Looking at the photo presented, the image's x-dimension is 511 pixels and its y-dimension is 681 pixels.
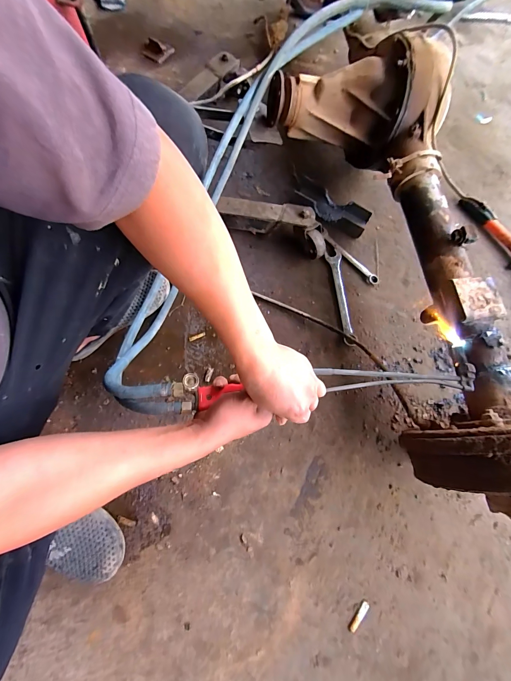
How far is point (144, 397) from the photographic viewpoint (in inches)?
16.74

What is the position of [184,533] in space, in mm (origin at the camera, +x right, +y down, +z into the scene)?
(-132, 362, 554)

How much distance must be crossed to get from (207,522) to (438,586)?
0.44 metres

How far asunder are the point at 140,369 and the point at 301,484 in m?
0.41

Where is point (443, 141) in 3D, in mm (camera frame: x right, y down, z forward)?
(542, -576, 854)

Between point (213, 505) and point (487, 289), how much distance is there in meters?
0.63

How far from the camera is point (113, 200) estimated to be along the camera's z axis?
0.23 m

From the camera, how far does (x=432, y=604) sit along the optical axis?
535 millimetres

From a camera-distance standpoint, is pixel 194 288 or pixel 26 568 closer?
pixel 194 288

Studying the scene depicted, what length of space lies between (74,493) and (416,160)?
0.77 m

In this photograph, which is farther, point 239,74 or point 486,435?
point 239,74

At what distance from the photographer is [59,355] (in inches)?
14.20

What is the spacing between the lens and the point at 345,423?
0.63 metres

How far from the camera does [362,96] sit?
59.7cm

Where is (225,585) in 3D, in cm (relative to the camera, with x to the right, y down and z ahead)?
(-5.3, 44.3, 53.4)

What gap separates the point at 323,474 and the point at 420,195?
1.929ft

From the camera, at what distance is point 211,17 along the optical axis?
3.158ft

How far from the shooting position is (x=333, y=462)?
2.003 feet

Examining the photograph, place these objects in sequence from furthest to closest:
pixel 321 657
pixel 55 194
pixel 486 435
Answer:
pixel 321 657, pixel 486 435, pixel 55 194

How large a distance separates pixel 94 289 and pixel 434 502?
2.317 feet

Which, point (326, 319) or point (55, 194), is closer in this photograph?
point (55, 194)

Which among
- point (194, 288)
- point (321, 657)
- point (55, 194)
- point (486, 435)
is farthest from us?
point (321, 657)

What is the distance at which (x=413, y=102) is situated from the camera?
22.62 inches
